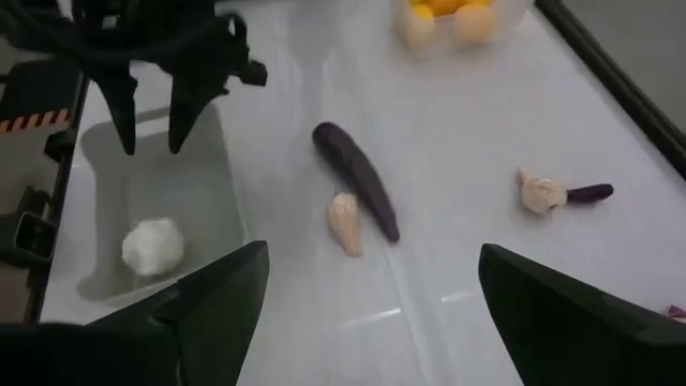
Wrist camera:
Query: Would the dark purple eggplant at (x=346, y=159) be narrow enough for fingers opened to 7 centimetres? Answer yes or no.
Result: Yes
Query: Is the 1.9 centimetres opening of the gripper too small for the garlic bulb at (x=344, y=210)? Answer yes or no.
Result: Yes
